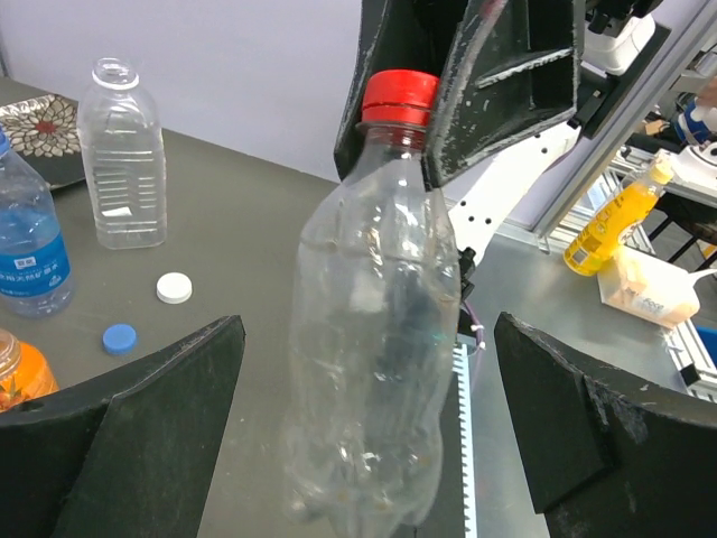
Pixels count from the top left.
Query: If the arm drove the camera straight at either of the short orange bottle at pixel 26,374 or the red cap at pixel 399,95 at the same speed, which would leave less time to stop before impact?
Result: The red cap
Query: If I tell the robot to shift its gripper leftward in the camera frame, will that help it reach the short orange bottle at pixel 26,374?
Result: Yes
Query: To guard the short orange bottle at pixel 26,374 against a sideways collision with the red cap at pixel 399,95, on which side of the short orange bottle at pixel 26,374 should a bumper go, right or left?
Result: Right
